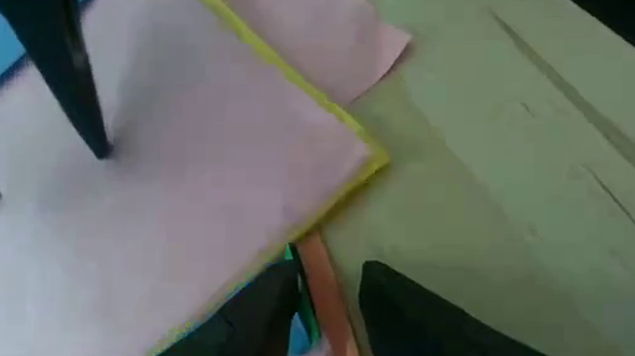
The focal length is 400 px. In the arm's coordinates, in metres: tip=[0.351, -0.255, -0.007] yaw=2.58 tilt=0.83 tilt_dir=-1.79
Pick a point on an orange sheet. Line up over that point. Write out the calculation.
Orange sheet: at (325, 313)
Going straight down, the gripper lands at: (326, 282)
Error right in the picture ≈ -0.001 m
Error up in the picture ≈ -0.008 m
Picture right, in the arm's axes = (cos(yaw), sin(yaw)) = (cos(2.58), sin(2.58)) = (-0.846, 0.533)
Picture up, in the arm's axes = (-sin(yaw), cos(yaw)) = (-0.533, -0.846)
Move = error right * picture right + error up * picture up = -0.001 * (-0.846, 0.533) + (-0.008) * (-0.533, -0.846) = (0.005, 0.006) m
Target = tip + move = (0.351, -0.255) + (0.005, 0.006) = (0.356, -0.249) m
Distance to move = sqrt(0.005^2 + 0.006^2) = 0.008 m
Lined up before moving (within 0.02 m)? 0.008 < 0.02, so yes
